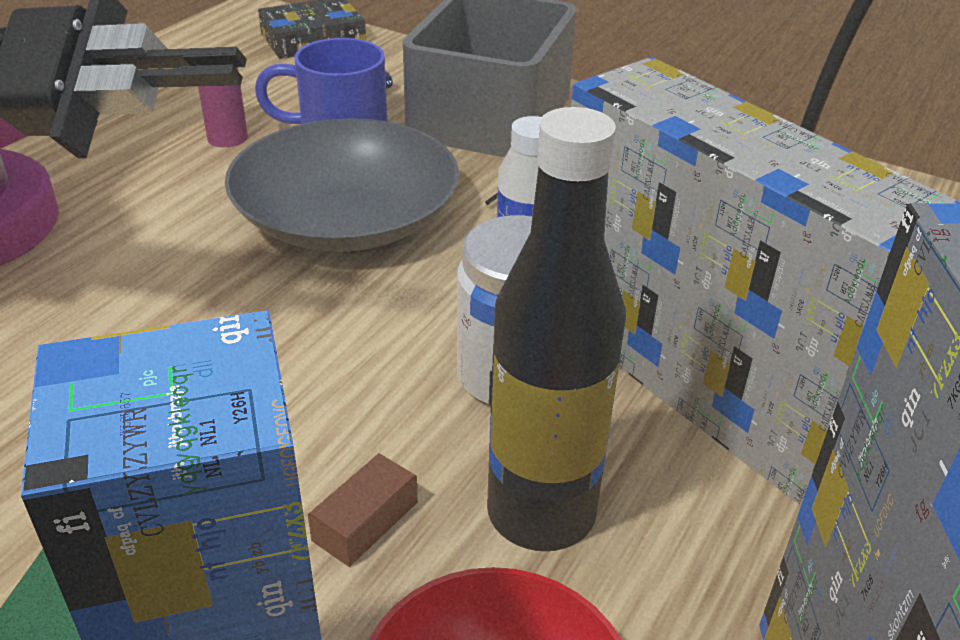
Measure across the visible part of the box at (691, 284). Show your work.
Physical span ≈ 18.0 cm
Edge pixels: (640, 383), (779, 118)
Apparent span = √((779 − 640)² + (383 − 118)²) = 299 px
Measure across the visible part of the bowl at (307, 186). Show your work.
Physical span ≈ 17.0 cm
Edge pixels: (226, 191), (457, 179)
Apparent span = √((457 − 226)² + (191 − 179)²) = 231 px
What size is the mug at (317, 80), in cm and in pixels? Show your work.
Physical span ≈ 11.0 cm
Edge pixels: (256, 82), (385, 79)
Apparent span = √((385 − 256)² + (82 − 79)²) = 129 px
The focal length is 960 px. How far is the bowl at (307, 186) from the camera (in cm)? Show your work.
Distance from the camera = focal length × physical span / apparent span = 960 × 17.0 / 231 = 70.6 cm
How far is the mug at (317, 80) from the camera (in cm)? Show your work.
Distance from the camera = focal length × physical span / apparent span = 960 × 11.0 / 129 = 81.9 cm
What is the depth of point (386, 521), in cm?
50.5
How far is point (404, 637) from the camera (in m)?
0.438
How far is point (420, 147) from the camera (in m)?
0.772
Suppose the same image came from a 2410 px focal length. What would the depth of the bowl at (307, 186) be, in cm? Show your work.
Distance from the camera = focal length × physical span / apparent span = 2410 × 17.0 / 231 = 177.4 cm
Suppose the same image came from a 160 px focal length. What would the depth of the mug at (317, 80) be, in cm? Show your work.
Distance from the camera = focal length × physical span / apparent span = 160 × 11.0 / 129 = 13.6 cm
